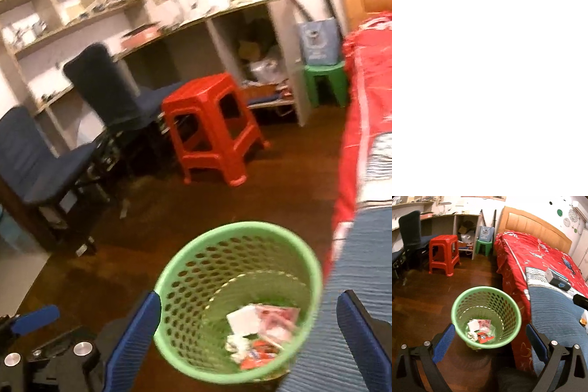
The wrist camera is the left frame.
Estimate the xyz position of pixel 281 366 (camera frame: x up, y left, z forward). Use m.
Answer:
(-0.205, -0.095, 0.267)

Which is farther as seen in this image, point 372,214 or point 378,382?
point 372,214

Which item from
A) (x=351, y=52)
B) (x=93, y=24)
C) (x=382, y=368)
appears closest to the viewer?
(x=382, y=368)

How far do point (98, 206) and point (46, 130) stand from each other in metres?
0.623

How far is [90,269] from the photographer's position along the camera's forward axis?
1.285 m

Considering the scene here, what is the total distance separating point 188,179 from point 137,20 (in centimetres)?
159.0

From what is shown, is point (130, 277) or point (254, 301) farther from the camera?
point (130, 277)

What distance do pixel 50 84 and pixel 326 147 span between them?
1741mm

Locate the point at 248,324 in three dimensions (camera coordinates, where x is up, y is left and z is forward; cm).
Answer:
(-26.6, -10.1, 50.7)

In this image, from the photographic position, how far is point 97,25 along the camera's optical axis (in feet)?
5.755

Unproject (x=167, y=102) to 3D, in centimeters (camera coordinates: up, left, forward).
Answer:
(43.2, 14.6, 121.2)

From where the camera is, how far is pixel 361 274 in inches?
8.75

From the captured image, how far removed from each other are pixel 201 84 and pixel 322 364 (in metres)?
1.251

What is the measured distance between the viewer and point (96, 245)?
1.418 meters

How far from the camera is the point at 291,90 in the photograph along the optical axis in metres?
1.387

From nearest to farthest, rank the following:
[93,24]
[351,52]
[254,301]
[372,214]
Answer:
1. [372,214]
2. [254,301]
3. [351,52]
4. [93,24]

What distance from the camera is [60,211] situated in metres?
1.219

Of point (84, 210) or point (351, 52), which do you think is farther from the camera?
point (84, 210)

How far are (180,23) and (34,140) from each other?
52.87 inches

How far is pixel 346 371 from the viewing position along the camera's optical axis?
15.9 cm

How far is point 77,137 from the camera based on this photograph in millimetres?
1725

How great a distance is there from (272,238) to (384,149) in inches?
9.28

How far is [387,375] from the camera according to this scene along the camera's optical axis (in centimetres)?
4.8
